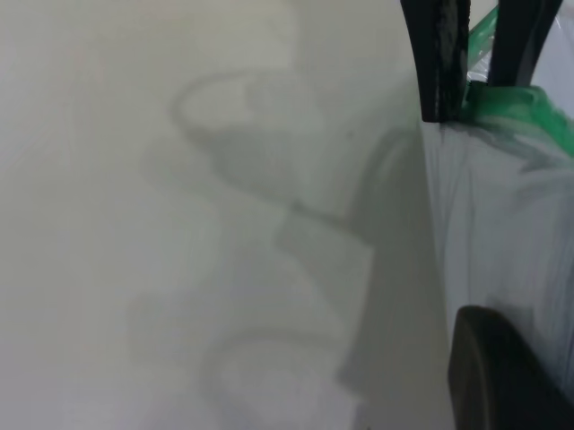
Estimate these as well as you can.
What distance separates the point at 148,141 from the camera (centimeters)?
Looking through the camera, the point at 148,141 is about 29.3 centimeters away.
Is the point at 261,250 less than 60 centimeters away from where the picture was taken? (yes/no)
Yes.
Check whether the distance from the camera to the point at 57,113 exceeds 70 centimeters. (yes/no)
No.
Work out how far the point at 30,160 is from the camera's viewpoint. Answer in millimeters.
The point at 30,160 sits 287 millimeters from the camera.
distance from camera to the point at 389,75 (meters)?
The estimated depth of the point at 389,75 from the camera is 0.312 meters.
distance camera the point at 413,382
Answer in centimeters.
From the lens, the point at 413,382 is about 23.1 centimeters away.
